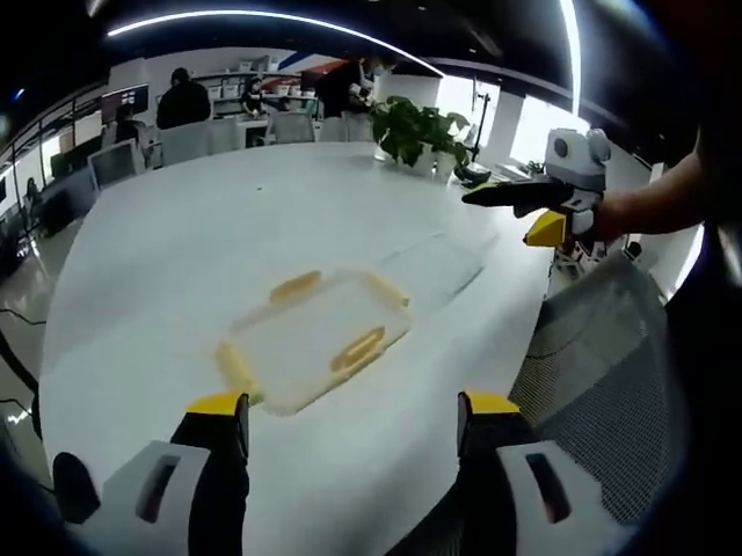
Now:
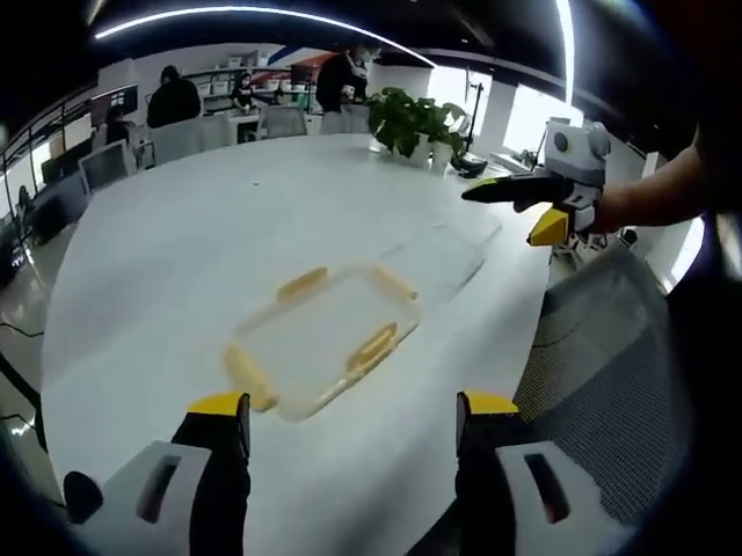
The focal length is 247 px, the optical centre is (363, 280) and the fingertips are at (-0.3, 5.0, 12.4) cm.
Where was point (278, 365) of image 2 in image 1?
[267, 362]
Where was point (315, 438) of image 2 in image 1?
[300, 434]
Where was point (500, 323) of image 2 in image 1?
[498, 332]
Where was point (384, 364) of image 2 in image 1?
[371, 367]
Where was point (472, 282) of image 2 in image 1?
[468, 289]
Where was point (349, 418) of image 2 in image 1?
[333, 417]
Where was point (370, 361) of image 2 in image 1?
[356, 364]
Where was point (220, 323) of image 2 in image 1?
[214, 322]
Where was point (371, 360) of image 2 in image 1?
[357, 363]
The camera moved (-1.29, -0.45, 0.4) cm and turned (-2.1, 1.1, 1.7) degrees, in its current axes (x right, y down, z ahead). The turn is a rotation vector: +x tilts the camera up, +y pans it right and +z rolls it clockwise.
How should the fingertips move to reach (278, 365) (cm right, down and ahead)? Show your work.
In image 1: (267, 362)
Lens distortion: too large to triangulate
Estimated depth ≈ 19.3 cm
Right of the camera ≈ -7.3 cm
Down from the camera ≈ 7.3 cm
Offset = (right, down, depth) - fingertips = (-7.3, 7.3, 19.3) - (-0.3, 5.0, 12.4) = (-7.0, 2.3, 6.9) cm
Between the fingers? no
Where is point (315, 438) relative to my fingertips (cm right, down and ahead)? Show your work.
In image 1: (300, 434)
Lens distortion: too large to triangulate
Estimated depth ≈ 15.1 cm
Right of the camera ≈ -3.5 cm
Down from the camera ≈ 11.6 cm
Offset = (right, down, depth) - fingertips = (-3.5, 11.6, 15.1) - (-0.3, 5.0, 12.4) = (-3.2, 6.6, 2.7) cm
Between the fingers? no
